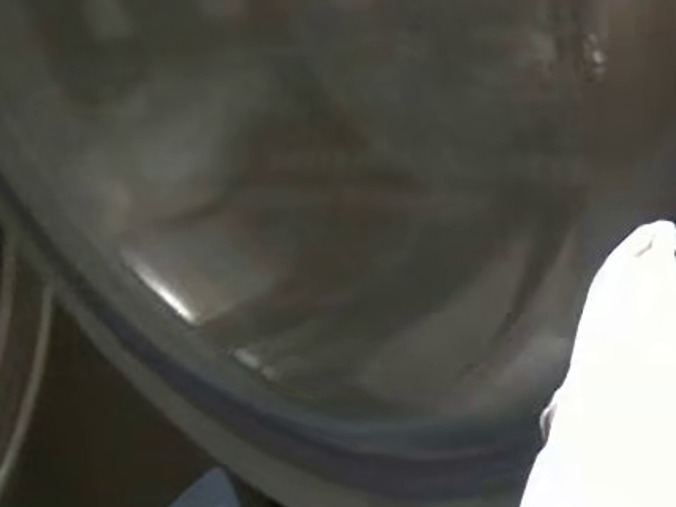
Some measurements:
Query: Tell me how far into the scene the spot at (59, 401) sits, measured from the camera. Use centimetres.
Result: ~63.2 cm.
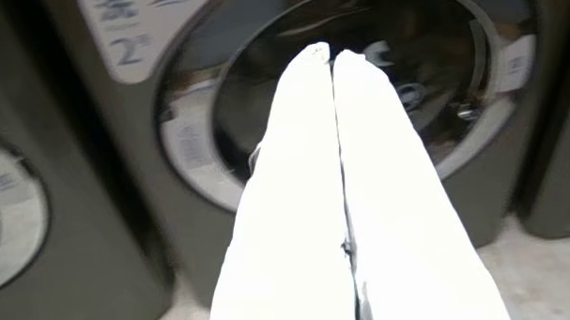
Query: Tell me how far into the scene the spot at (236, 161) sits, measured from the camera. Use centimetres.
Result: ~92.7 cm.
